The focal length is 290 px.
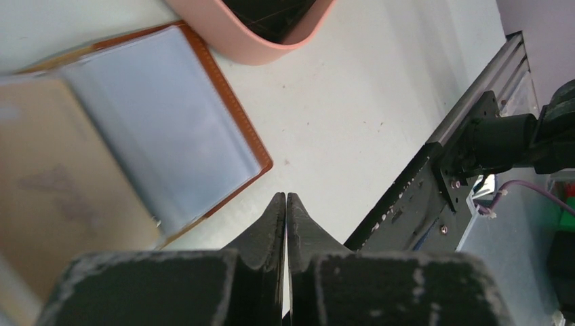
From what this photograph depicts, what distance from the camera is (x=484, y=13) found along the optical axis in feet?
1.444

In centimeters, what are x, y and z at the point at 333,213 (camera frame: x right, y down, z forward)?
(3.6, 4.0, 23.6)

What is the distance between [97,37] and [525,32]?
671 millimetres

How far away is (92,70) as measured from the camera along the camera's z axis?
0.444ft

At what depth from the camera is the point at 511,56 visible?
19.42 inches

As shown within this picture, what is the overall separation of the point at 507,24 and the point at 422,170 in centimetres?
43.2

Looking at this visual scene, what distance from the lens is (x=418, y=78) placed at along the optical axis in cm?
32.0

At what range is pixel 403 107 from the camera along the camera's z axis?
0.301 metres

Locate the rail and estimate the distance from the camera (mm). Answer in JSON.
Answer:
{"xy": [479, 87], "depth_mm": 406}

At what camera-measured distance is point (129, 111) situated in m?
0.144

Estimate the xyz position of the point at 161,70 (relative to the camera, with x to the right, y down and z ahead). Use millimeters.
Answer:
(-67, -49, 152)

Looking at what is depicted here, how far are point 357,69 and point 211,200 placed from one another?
177mm

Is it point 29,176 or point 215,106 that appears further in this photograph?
point 215,106

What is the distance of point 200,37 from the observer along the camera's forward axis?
0.173 metres

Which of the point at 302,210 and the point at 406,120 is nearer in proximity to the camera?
the point at 302,210

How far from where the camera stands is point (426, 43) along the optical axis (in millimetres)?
335

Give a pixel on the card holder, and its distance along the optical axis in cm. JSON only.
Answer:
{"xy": [146, 129], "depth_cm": 14.8}

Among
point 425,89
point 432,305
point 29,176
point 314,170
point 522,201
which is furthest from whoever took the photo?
point 522,201

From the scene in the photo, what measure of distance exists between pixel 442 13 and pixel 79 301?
443 millimetres
